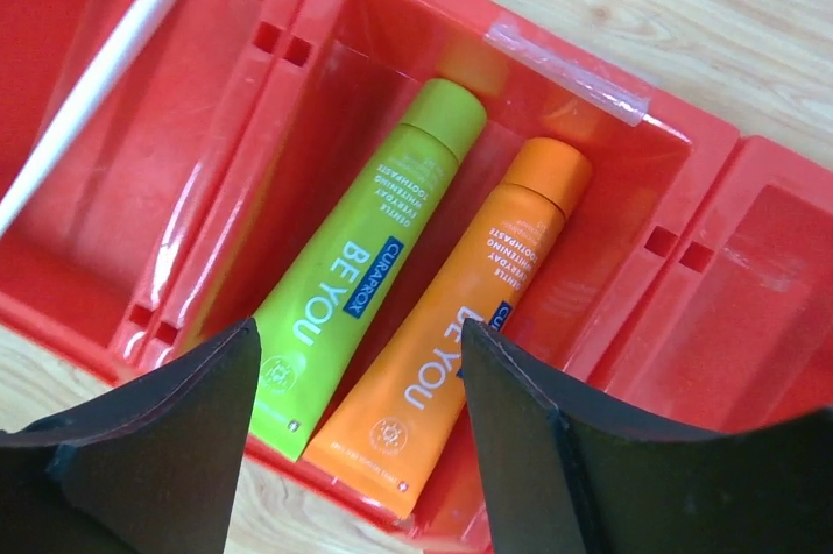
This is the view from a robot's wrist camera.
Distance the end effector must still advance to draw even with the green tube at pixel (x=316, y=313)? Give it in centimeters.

2.3

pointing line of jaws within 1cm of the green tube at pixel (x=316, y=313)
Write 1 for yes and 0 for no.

0

